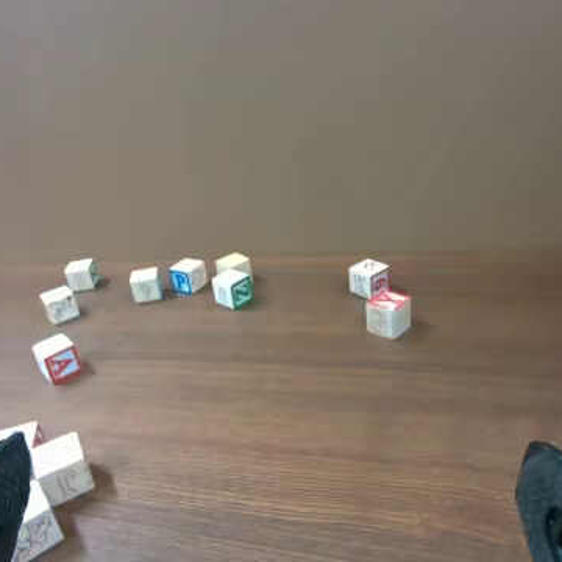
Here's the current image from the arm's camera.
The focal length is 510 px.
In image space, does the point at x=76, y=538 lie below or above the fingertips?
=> The point at x=76, y=538 appears below the fingertips in the picture.
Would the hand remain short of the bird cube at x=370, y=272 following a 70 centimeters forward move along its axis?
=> nope
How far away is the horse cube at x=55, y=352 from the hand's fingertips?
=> My estimate: 40.5 centimeters.
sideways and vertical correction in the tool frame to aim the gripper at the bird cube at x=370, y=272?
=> To line the gripper up with the bird cube at x=370, y=272 in its own frame, it should move 9.4 centimeters to the right and 13.3 centimeters down.
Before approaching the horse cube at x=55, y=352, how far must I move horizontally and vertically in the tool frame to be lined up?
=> Go 19.7 centimeters to the left and 17.4 centimeters down.
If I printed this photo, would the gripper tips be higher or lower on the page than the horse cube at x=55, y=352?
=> The gripper tips are lower in the photo.
